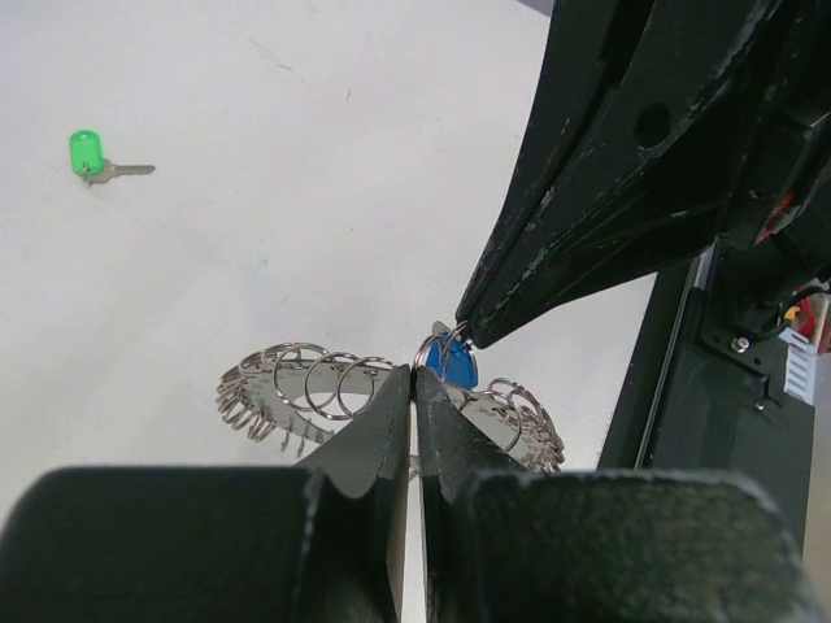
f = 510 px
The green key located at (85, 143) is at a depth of 40.8 cm.
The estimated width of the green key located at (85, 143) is 2.4 cm.
